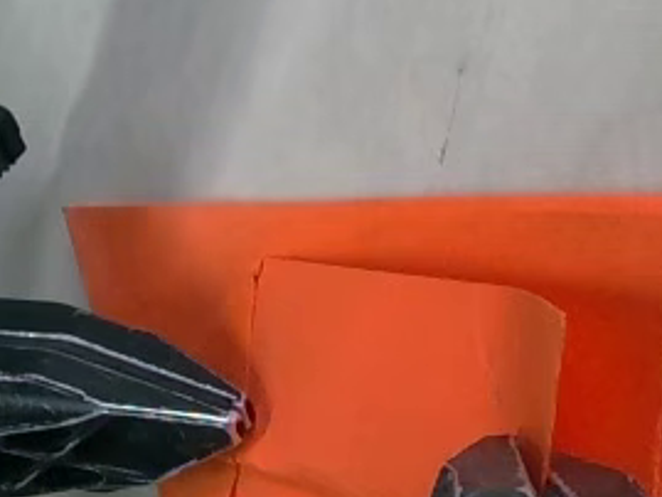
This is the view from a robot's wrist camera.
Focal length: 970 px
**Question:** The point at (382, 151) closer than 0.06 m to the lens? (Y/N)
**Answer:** N

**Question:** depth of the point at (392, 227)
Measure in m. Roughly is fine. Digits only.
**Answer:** 0.14

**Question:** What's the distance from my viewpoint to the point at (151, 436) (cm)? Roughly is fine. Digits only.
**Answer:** 14

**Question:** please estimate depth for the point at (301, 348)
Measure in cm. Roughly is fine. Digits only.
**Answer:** 13

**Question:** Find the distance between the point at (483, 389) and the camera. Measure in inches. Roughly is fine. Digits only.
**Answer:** 5

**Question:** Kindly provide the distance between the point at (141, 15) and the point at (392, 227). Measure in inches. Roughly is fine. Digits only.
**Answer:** 4

